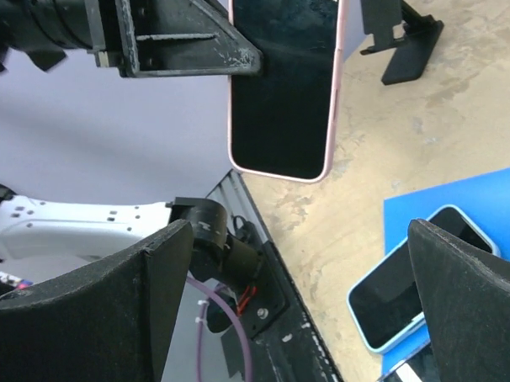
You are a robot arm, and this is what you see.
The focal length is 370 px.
From the end effector fingertips to the pink-cased phone it is 138 mm.
